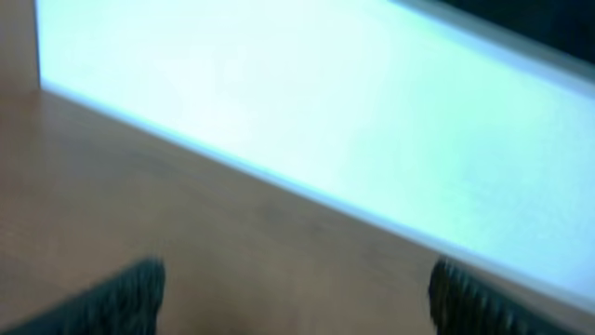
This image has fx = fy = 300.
Estimate the camera's range to point (403, 251). [mm] No need to be exact.
~599 millimeters.
Tell me how far into the scene the wooden table at (186, 214) sits, measured from the camera. [mm] No need to be exact.
~461 millimeters.
How much distance separates the camera from the pale wall at (324, 102) in mm? No need to be exact.
~538 millimeters.
If I'm looking through this camera, how far away is point (348, 125) in mm? No need to be exact.
~548 millimeters.
Measure how far point (403, 251) and the pale wall at (324, 102) are from each other. [mm] No need to be exact.
~331 millimeters.
How far apart are point (372, 261) and the wooden table at (186, 214) in real space, point to point in mm? No need to be exact.
~325 millimeters.
